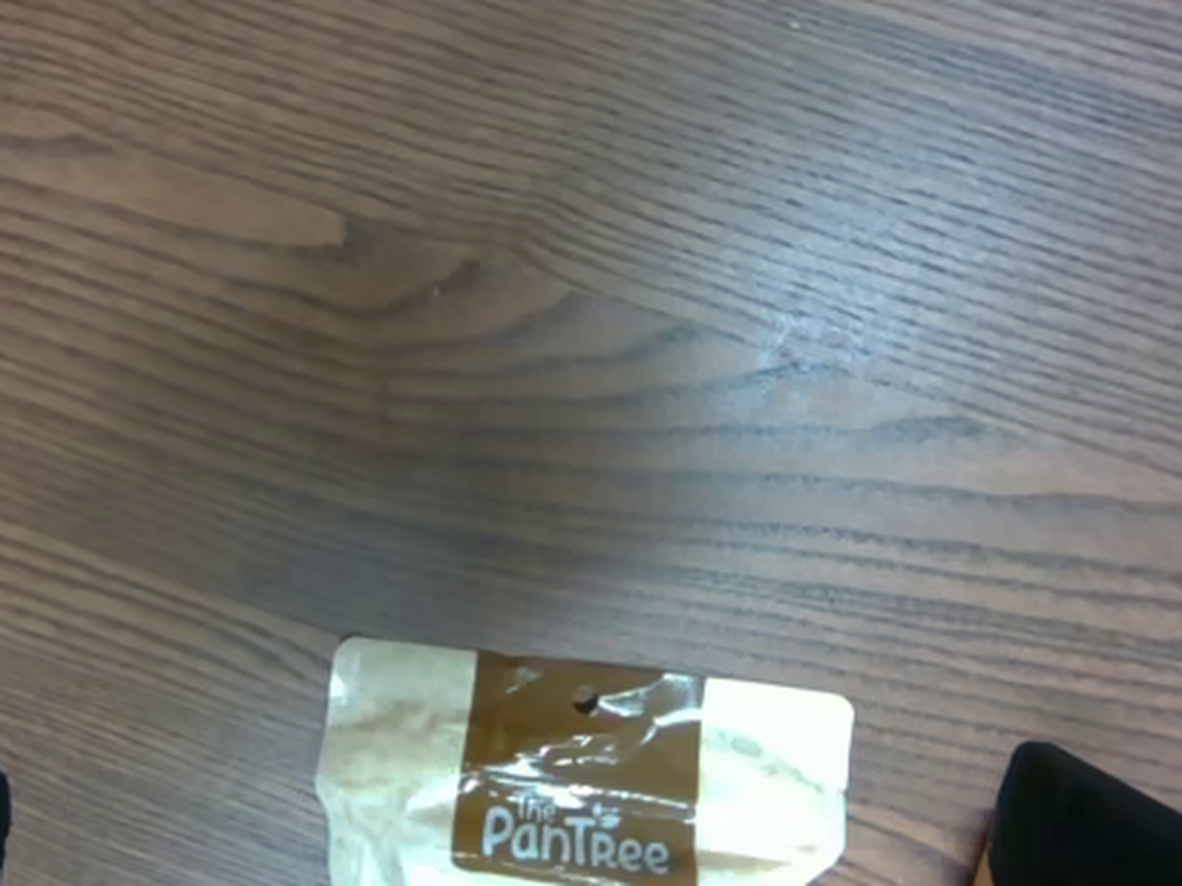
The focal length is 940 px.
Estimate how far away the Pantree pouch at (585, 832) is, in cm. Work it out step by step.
Physical size ≈ 15.3 cm
Endpoints: (326, 805), (835, 859)
Size in the image = √((835 − 326)² + (859 − 805)²) = 512 px
Depth = focal length × physical size / size in the image = 940 × 15.3 / 512 = 28.1 cm
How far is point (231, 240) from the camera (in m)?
0.272
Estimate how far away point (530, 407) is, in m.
0.272
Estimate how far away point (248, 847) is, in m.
0.308
